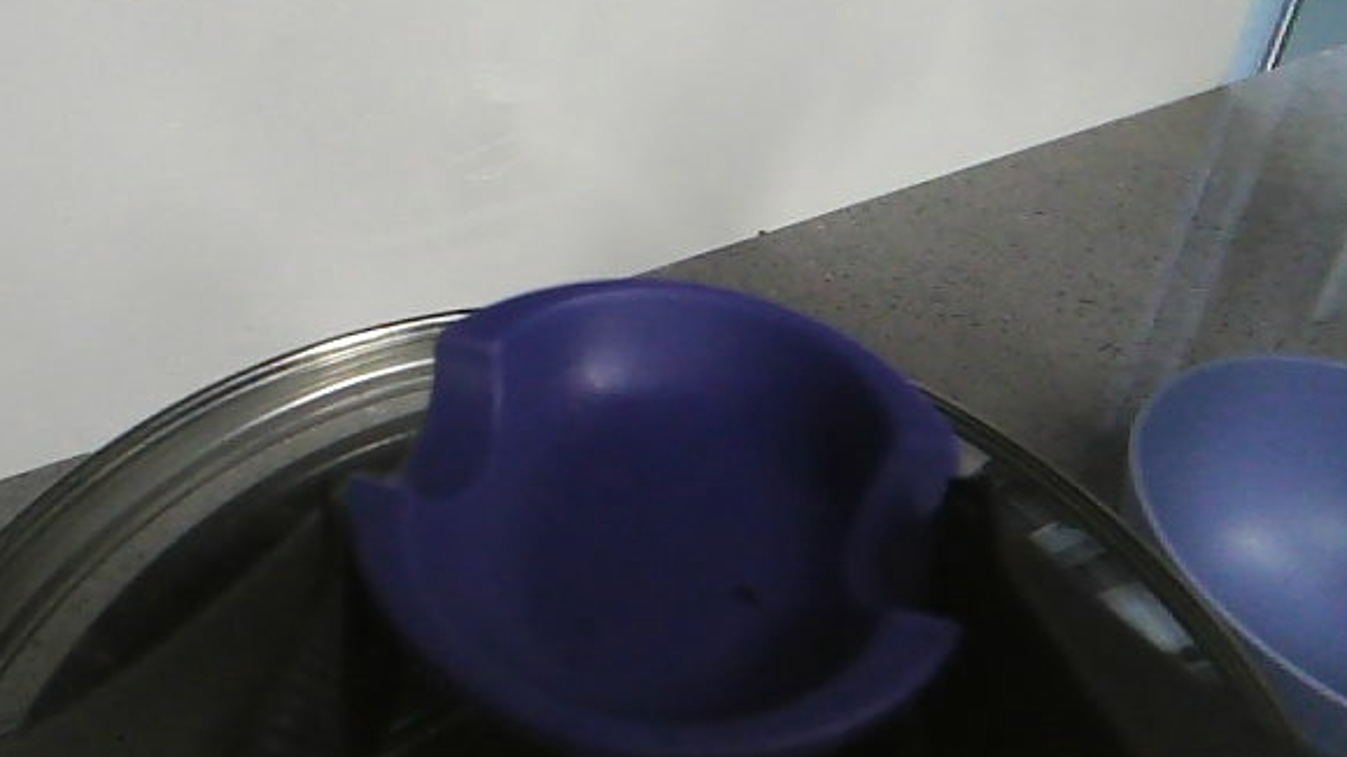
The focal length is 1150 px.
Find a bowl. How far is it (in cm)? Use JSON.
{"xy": [651, 532], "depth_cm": 12.0}
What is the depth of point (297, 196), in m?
0.40
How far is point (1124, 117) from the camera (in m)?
0.68
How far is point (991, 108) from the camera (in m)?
0.61
